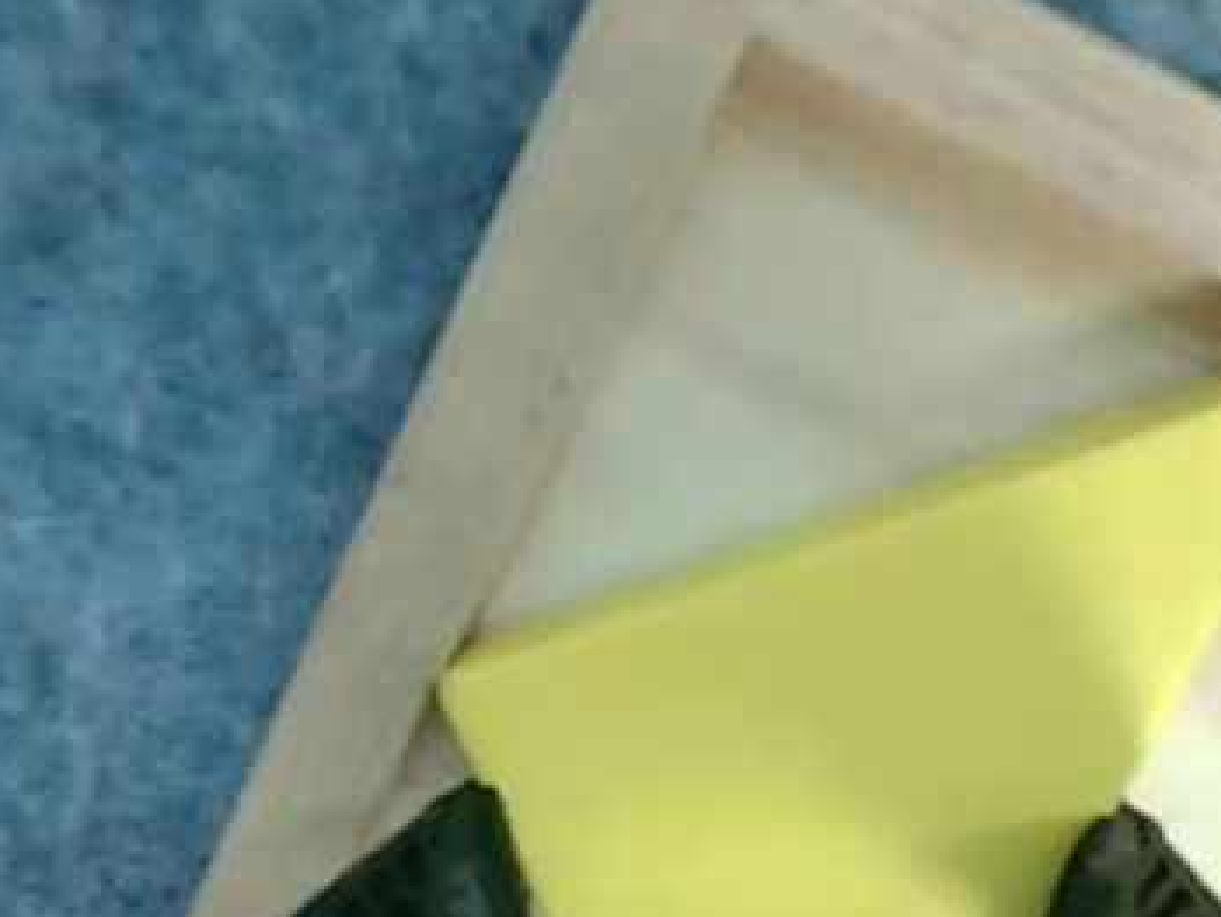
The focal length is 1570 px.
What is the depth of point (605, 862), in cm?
11.4
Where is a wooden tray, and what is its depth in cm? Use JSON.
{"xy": [584, 196], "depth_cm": 10.3}
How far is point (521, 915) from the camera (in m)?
0.11
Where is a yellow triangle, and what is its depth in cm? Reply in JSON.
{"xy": [880, 754], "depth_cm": 11.0}
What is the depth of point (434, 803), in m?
0.12
